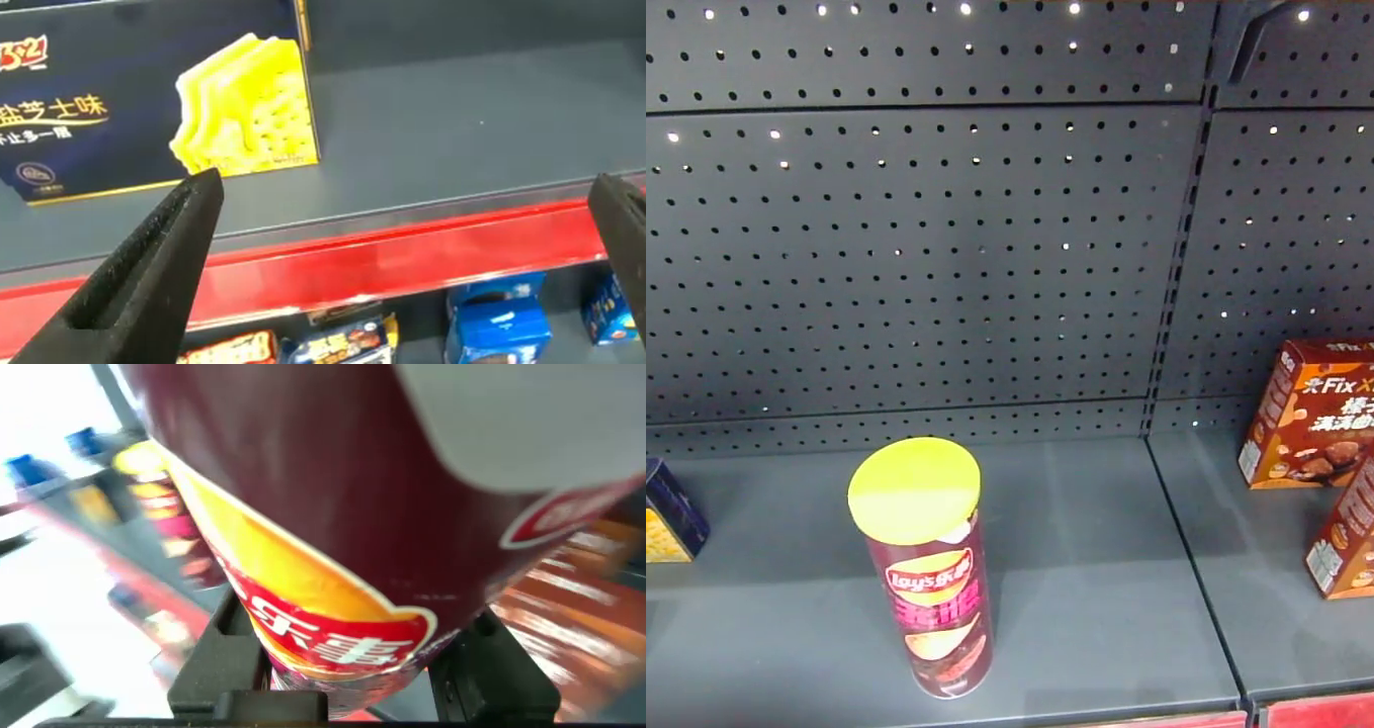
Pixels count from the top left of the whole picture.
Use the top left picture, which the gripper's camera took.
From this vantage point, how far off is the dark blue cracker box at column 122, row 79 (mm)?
223 mm
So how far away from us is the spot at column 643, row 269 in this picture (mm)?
93 mm
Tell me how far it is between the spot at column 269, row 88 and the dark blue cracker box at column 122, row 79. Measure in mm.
65 mm
